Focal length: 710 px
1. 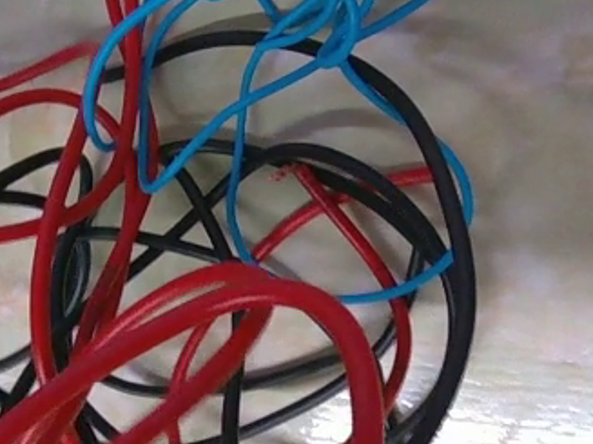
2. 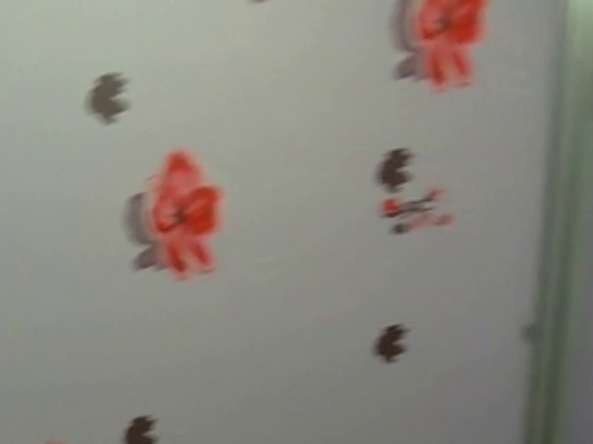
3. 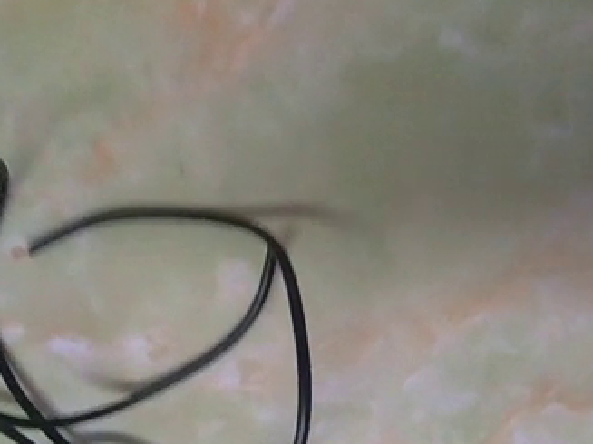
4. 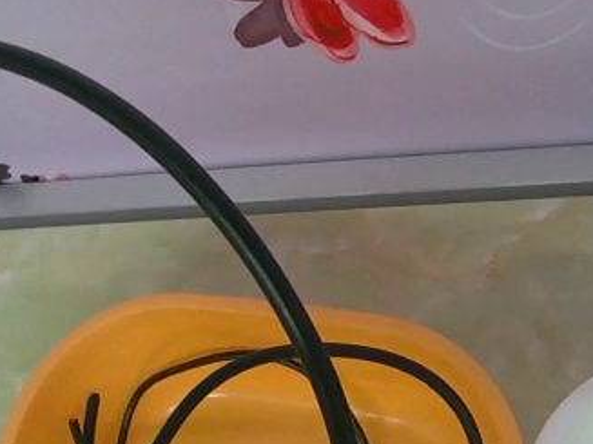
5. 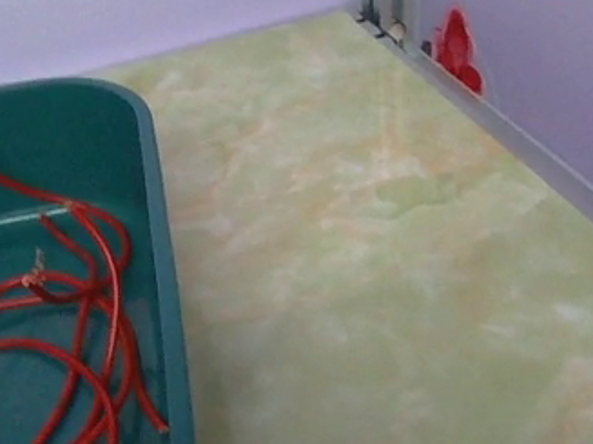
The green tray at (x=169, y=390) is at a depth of 174 mm.
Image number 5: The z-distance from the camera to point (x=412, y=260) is 300 mm.
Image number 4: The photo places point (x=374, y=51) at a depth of 298 mm.
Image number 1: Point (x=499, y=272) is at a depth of 141 mm.
